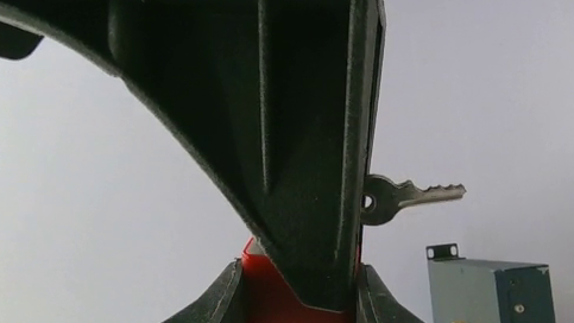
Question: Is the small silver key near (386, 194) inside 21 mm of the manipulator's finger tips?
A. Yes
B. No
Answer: B.

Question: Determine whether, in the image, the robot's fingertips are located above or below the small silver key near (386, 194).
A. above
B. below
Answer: B.

